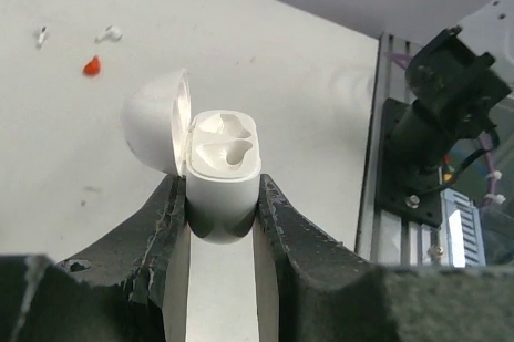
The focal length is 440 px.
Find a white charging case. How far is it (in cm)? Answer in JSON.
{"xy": [212, 149], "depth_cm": 11.9}
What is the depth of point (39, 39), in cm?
49.9
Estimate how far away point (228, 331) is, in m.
0.314
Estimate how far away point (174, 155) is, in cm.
11.4
